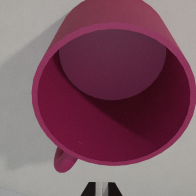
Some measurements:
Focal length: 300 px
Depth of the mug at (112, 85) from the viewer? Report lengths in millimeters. 226 mm
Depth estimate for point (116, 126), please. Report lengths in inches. 7.9 in
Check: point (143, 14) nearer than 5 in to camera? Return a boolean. false
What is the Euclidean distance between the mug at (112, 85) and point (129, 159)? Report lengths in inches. 2.9 in
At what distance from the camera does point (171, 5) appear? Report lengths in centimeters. 19.9 cm
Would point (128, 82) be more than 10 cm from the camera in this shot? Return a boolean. true
